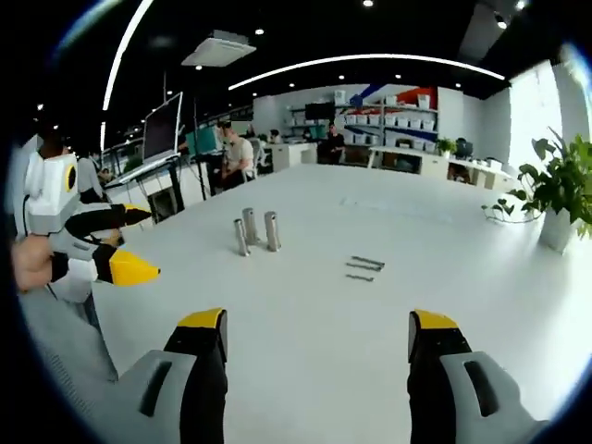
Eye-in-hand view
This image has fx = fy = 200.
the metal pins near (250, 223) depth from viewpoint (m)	0.309
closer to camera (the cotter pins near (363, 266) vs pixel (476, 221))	cotter pins near (363, 266)
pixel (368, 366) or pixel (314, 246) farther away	pixel (314, 246)
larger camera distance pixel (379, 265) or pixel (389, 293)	pixel (379, 265)
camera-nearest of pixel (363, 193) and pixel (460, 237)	pixel (460, 237)
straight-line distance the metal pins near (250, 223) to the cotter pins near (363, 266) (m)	0.188
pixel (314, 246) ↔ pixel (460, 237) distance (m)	0.353
